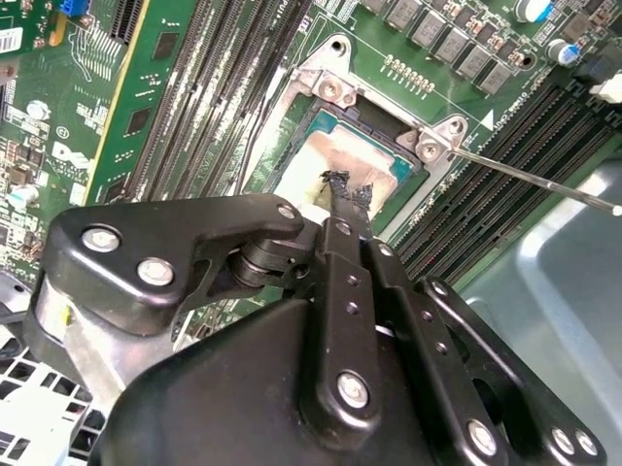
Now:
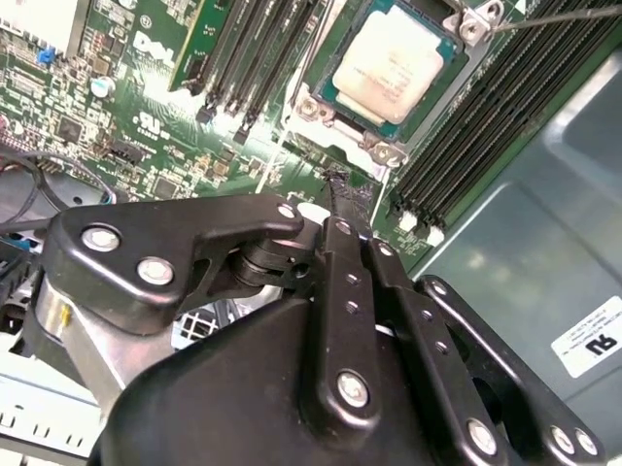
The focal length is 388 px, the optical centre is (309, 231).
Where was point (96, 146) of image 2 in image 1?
[26, 247]
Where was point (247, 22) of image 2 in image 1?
[174, 135]
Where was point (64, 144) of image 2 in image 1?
out of view
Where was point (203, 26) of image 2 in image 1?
[112, 157]
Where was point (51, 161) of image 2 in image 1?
out of view
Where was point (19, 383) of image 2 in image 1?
out of view
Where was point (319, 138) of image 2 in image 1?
hidden
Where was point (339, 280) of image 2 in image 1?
on the gripper
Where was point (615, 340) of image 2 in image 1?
out of view
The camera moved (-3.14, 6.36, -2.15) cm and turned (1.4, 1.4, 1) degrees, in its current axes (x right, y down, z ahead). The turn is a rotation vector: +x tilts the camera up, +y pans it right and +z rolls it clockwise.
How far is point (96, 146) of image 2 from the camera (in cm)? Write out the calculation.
In image 1: (26, 247)
Lens distortion: small
Corrected for the turn = (26, 247) rotated by (-1.4, -1.4, -1) degrees = (11, 262)
Parallax in y = 262 - 146 = 116 px
Pixels from centre = 262 - 231 = 31 px
Depth = (focal length * move down - pixels from centre * move ahead) / parallax = (388 * 6.36 - 31 * (-2.15)) / 116 = (2467.68 - (-66.65)) / 116 = 2534.33 / 116 = 21.8 cm
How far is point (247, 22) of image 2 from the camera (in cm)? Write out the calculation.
In image 1: (174, 135)
Lens distortion: small
Corrected for the turn = (174, 135) rotated by (-1.4, -1.4, -1) degrees = (162, 147)
Parallax in y = 147 - 22 = 125 px
Pixels from centre = 147 - 231 = -84 px
Depth = (focal length * move down - pixels from centre * move ahead) / parallax = (388 * 6.36 - (-84) * (-2.15)) / 125 = (2467.68 - 180.6) / 125 = 2287.08 / 125 = 18.3 cm
